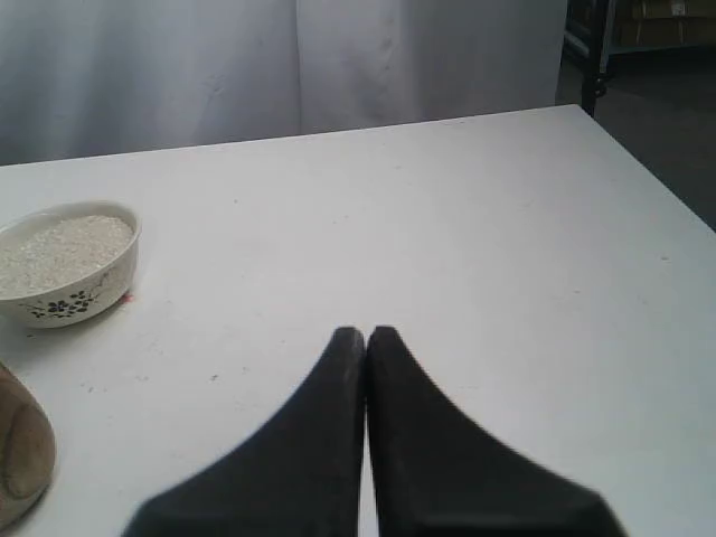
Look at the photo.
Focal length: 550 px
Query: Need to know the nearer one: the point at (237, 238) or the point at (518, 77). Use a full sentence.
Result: Of the point at (237, 238) and the point at (518, 77), the one in front from the camera's view is the point at (237, 238).
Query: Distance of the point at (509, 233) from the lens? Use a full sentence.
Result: Relative to the camera, the point at (509, 233) sits at a depth of 46.9 centimeters.
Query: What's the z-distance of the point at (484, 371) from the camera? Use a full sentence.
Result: The camera is separated from the point at (484, 371) by 34.4 centimeters.
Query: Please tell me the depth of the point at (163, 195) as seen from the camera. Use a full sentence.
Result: The point at (163, 195) lies at roughly 58.2 centimeters from the camera.
